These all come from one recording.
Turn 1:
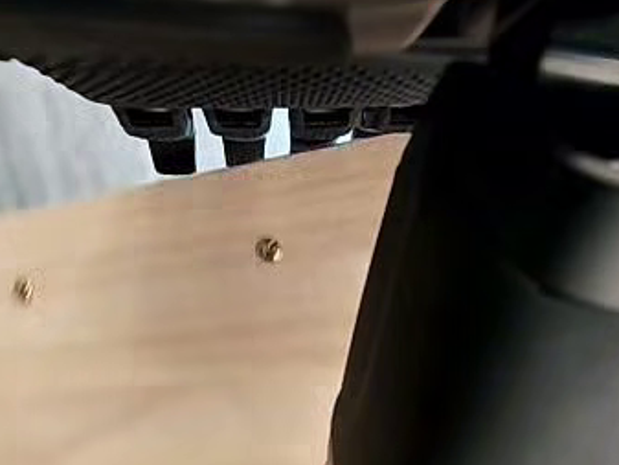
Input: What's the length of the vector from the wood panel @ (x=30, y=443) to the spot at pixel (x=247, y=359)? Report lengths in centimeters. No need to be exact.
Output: Roughly 10 cm
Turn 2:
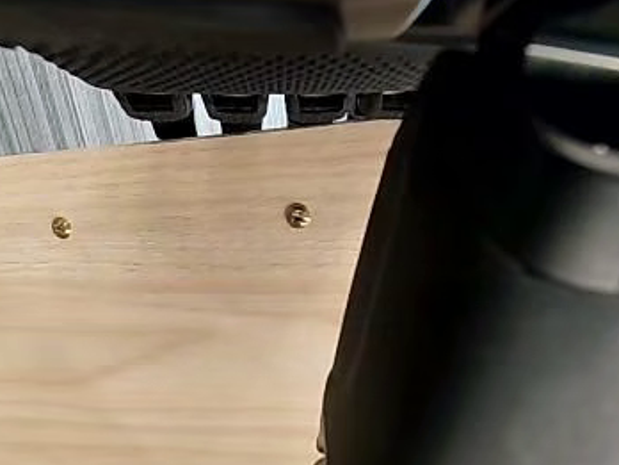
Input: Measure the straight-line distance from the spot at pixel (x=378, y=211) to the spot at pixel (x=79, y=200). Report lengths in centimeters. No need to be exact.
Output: Roughly 18 cm
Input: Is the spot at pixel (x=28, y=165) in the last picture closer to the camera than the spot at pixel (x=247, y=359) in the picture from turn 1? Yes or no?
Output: No
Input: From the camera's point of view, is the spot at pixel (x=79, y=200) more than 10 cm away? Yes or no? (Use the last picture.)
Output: Yes
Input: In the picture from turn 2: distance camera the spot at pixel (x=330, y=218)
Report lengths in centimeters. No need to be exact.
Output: Roughly 19 cm
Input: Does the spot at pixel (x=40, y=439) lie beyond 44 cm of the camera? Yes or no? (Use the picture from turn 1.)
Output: No
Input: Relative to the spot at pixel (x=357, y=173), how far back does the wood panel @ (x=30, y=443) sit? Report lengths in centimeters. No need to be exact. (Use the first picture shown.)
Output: Roughly 3 cm
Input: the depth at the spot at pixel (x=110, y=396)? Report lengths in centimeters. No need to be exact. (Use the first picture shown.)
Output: Roughly 20 cm
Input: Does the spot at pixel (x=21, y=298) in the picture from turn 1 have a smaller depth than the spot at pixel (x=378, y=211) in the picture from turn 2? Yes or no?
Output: No
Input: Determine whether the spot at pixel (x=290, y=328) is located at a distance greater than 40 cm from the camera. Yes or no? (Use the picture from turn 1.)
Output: No
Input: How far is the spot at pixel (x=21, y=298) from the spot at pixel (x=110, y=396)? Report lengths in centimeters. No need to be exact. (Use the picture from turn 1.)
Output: Roughly 5 cm
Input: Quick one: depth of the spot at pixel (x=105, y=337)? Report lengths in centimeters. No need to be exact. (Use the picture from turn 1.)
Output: Roughly 19 cm
